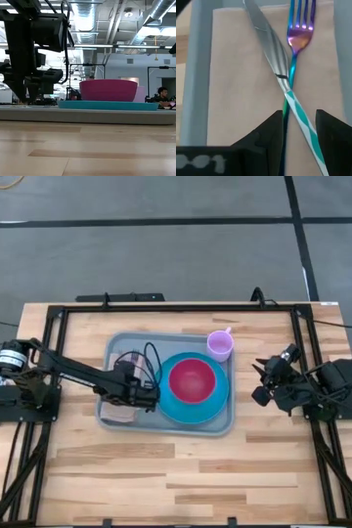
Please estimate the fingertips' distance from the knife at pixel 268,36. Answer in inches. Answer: about 3.3 in
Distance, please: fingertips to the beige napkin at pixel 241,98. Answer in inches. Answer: about 2.5 in
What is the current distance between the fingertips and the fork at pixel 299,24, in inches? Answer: about 3.6 in
